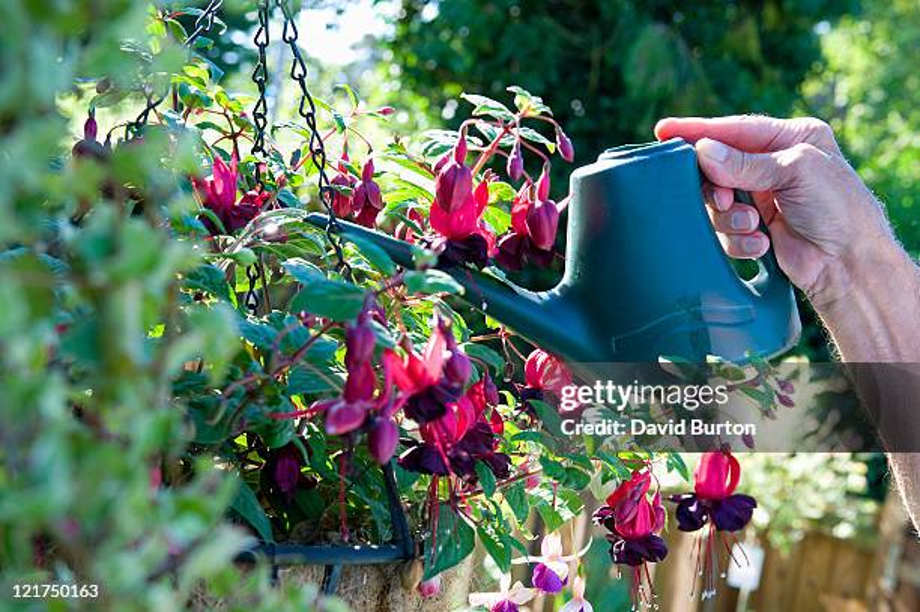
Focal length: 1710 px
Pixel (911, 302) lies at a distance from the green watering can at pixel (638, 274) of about 48.4 centimetres.
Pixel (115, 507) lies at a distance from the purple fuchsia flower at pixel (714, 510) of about 59.2 centimetres.
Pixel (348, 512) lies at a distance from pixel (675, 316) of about 26.3 centimetres.
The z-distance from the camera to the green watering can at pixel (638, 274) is 119.9 centimetres.
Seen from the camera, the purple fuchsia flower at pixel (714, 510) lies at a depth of 121.6 centimetres.
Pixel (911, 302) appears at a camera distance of 158.4 centimetres.
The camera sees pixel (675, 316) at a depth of 119.2 centimetres.
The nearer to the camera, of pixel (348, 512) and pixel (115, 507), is pixel (115, 507).
